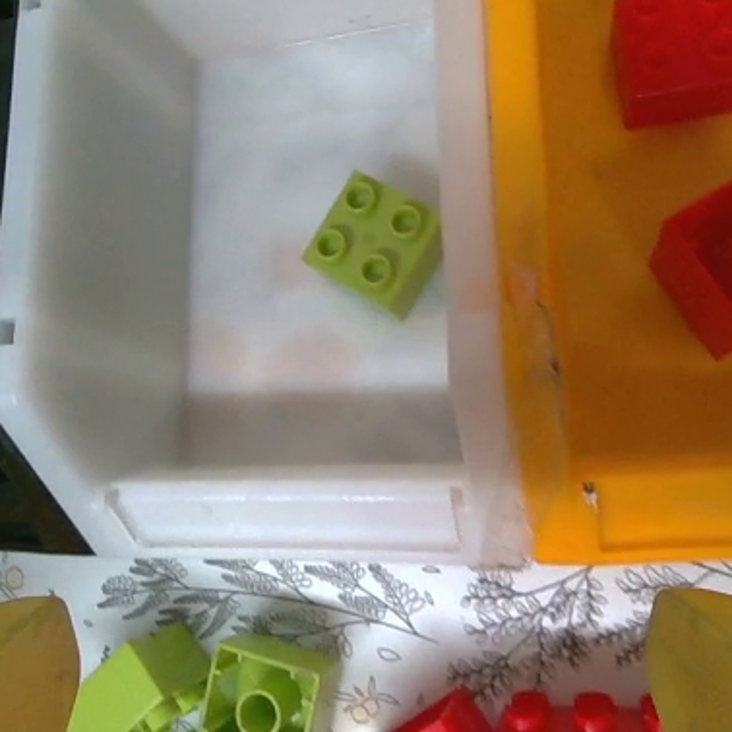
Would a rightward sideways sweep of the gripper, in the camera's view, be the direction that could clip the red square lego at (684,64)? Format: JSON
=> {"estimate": "yes"}
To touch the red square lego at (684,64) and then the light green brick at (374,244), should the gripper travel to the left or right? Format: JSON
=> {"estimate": "left"}
